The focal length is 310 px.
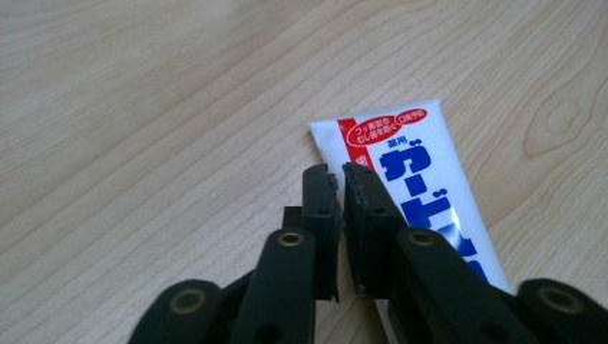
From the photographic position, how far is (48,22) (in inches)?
6.29

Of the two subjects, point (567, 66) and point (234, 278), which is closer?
point (234, 278)

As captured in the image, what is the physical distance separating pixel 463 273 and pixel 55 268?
0.143m

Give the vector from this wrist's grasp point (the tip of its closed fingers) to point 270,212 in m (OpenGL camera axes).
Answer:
(-0.024, -0.011, -0.019)

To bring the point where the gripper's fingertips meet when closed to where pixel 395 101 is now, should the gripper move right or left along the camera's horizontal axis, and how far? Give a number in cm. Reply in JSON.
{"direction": "right", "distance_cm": 3.4}

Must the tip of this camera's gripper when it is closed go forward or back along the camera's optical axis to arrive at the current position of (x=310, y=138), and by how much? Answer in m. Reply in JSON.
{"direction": "forward", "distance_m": 0.031}

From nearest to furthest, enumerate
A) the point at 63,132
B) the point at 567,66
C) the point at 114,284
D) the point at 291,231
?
1. the point at 291,231
2. the point at 114,284
3. the point at 63,132
4. the point at 567,66

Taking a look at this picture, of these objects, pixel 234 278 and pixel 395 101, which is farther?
pixel 395 101

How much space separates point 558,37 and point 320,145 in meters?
0.151

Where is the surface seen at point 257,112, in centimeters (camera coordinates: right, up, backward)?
(-2.1, 2.8, -14.7)

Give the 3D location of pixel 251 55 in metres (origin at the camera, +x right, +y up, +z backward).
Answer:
(-0.026, 0.059, -0.158)

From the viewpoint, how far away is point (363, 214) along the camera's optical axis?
0.077m

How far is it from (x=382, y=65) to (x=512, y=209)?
0.299 ft

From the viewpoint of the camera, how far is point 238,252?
0.411ft

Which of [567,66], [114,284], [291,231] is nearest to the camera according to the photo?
[291,231]

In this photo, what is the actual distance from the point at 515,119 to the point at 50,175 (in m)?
0.215

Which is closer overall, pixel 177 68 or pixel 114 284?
pixel 114 284

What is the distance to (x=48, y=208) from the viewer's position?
12.8 cm

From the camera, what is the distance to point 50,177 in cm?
13.2

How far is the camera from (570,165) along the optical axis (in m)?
0.144

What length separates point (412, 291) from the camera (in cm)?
6.4

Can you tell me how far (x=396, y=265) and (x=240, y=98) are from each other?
0.108 metres

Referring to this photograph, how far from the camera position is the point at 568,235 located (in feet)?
0.435

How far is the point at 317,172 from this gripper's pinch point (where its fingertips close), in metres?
0.017

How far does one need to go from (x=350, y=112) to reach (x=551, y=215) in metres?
0.100

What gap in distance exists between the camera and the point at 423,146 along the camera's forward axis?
0.408ft

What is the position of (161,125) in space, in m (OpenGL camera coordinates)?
(-0.065, 0.021, -0.143)
